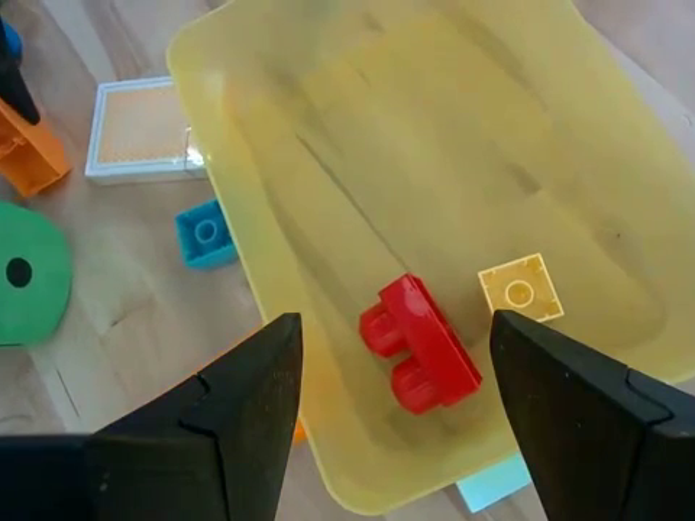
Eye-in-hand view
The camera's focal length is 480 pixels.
Query: Using column numbers that increase to the right, is the column of the small blue block @ (x=206, y=240) the bigger number compared with the red block @ (x=437, y=377)?
Result: No
Query: Seen from the camera, is the motion right or left when the hand shifts sideways from where the light-blue block @ (x=504, y=478) is to where the orange block @ (x=19, y=145) is?
Result: Left
Query: From the camera's viewpoint, on which side of the orange block @ (x=19, y=145) is the light-blue block @ (x=504, y=478) located: left or right?
Result: Right
Query: If you crop this photo from the bottom edge upward, is the light-blue block @ (x=504, y=478) the last of the two to be cut away, compared with the orange block @ (x=19, y=145)?
Result: No
